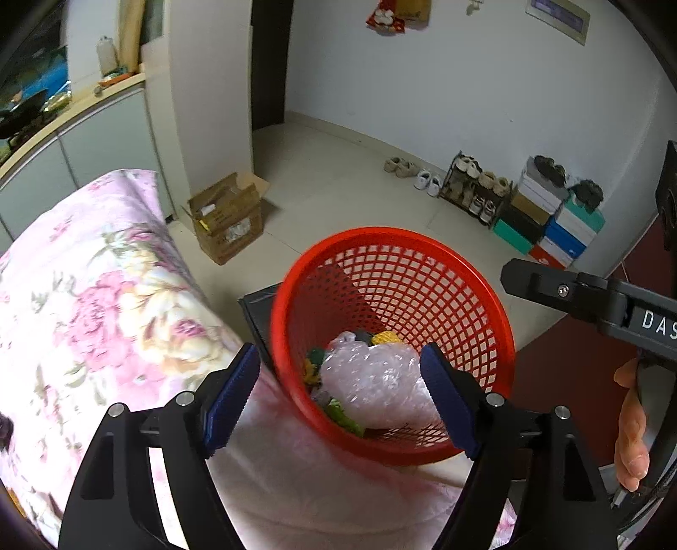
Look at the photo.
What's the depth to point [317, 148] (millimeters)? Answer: 1704mm
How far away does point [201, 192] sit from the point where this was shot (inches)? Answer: 34.5in
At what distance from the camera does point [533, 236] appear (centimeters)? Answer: 124.7cm
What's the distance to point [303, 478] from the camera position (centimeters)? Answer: 10.5cm
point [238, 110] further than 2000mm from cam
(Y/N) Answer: N
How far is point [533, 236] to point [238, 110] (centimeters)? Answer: 168.0cm
